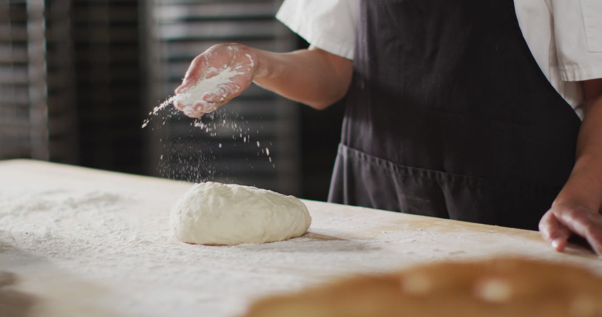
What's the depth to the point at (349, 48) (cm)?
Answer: 186.4
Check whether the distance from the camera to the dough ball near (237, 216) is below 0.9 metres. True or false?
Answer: false
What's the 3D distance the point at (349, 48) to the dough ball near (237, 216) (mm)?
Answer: 558
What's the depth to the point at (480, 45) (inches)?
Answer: 63.8
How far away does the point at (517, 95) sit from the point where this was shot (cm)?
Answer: 160.0
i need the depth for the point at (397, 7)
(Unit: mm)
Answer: 1718
